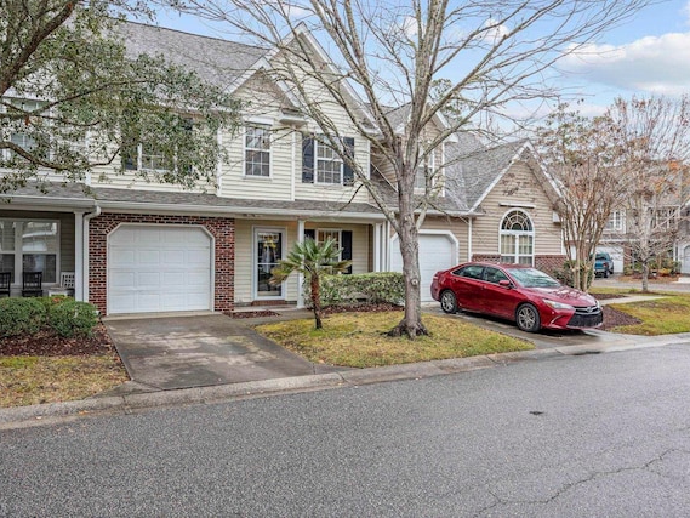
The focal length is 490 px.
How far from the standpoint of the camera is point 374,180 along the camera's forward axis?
17.4 meters

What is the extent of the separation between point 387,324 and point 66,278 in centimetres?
867

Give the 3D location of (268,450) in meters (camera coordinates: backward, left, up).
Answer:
(-4.62, 0.72, -1.80)

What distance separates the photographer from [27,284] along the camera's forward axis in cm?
1272

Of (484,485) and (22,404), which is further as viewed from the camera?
(22,404)

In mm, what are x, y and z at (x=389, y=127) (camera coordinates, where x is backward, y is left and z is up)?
(-9667, -877, 2567)

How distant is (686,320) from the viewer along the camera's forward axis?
13717 millimetres

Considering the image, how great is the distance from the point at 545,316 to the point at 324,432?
7.73m

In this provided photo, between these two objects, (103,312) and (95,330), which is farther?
(103,312)

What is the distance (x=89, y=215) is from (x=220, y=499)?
10.2 meters

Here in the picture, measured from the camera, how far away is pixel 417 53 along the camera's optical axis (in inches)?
378

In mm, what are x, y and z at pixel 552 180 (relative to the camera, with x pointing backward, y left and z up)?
(-16543, -6940, 2641)

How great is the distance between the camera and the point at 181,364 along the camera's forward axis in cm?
784

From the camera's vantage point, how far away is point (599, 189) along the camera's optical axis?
15093 mm

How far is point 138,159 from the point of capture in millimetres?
7952

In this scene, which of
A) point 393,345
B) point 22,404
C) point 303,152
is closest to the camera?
point 22,404

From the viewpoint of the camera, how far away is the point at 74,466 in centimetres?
422

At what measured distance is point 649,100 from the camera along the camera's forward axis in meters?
17.9

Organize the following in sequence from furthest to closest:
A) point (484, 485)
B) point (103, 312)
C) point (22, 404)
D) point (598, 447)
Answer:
point (103, 312)
point (22, 404)
point (598, 447)
point (484, 485)

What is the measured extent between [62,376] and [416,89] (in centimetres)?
785

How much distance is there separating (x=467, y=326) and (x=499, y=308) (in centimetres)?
169

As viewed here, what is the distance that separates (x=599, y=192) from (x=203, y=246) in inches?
473

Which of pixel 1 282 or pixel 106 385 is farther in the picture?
pixel 1 282
